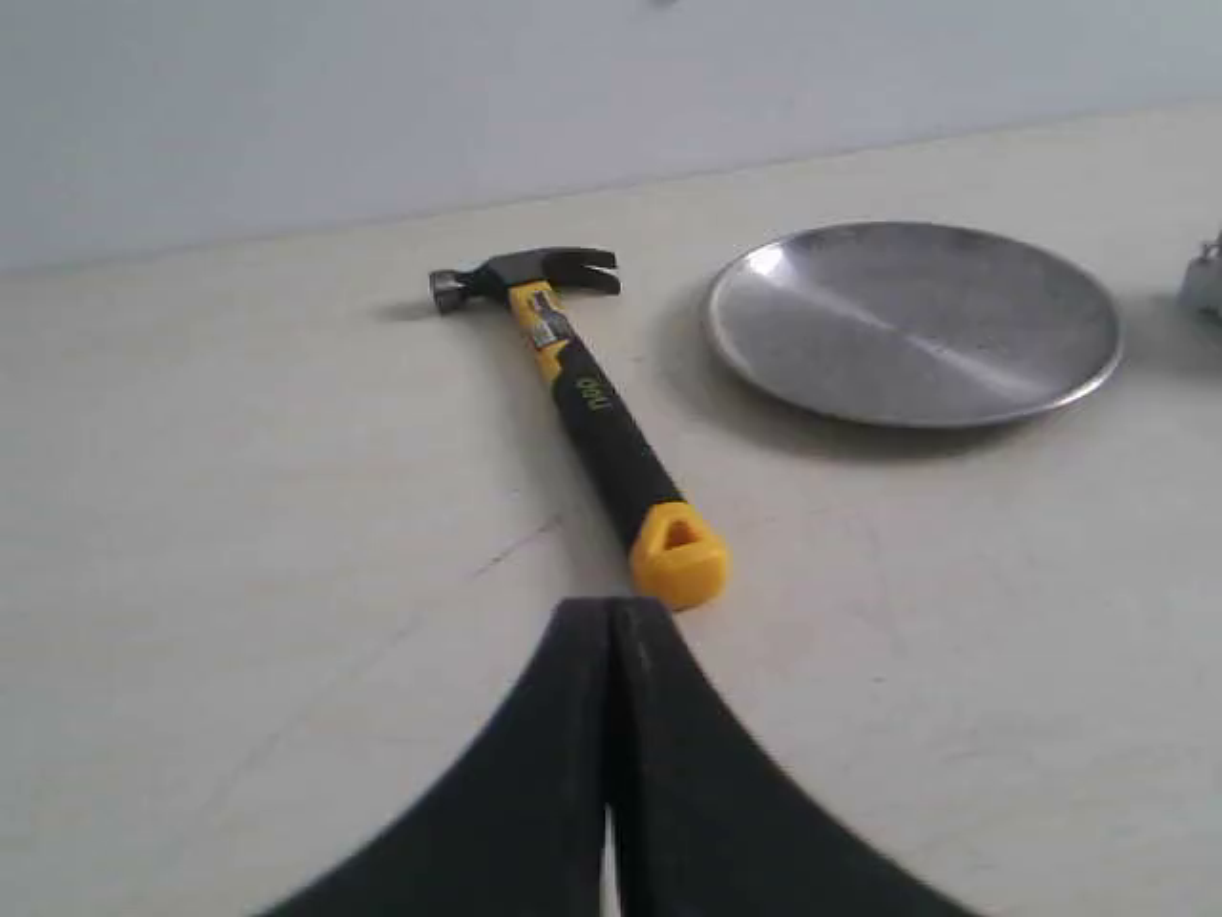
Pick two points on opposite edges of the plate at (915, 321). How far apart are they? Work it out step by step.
Actual size ≈ 19.4 cm
Edge pixels: (707, 325), (1119, 325)
Size in the image = 1119 − 707 = 412 px
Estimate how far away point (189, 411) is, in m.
0.530
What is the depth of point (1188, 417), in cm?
40.0
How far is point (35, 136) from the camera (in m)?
0.619
